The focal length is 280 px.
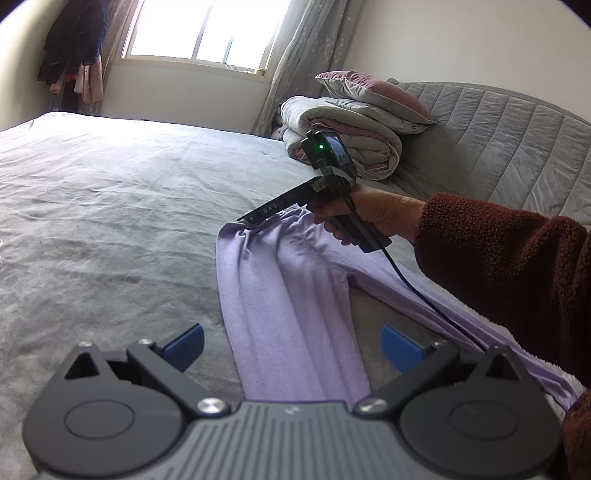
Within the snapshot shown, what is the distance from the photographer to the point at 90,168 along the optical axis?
46.1 centimetres

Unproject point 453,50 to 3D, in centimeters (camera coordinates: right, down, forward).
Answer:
(89.1, -115.0, 98.2)

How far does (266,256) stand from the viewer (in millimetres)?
352

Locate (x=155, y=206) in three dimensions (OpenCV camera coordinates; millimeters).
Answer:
(-214, -83, 391)

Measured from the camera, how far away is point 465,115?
929mm

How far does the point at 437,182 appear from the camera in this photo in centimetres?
101.9

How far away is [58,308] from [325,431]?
24.6 centimetres

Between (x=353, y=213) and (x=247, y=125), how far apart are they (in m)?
2.320

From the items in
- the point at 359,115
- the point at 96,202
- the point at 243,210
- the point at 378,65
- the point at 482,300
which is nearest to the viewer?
the point at 482,300

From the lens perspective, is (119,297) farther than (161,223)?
No

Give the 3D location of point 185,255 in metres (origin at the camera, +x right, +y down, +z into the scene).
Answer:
(-0.125, -0.005, 0.307)

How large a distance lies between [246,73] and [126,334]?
256.9 cm

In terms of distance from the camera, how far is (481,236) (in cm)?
23.9

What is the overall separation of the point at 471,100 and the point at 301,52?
1661 mm

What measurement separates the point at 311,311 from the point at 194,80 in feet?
8.253

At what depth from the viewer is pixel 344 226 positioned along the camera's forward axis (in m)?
0.384

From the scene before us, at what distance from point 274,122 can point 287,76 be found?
17.49 inches

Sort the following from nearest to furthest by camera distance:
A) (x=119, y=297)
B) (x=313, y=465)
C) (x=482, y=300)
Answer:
1. (x=313, y=465)
2. (x=119, y=297)
3. (x=482, y=300)

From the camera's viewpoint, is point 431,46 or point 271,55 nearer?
point 431,46

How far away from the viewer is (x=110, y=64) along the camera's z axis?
1.582 m

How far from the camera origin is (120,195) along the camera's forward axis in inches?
15.34

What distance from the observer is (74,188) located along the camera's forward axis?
0.366m

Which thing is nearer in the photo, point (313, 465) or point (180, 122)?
point (313, 465)
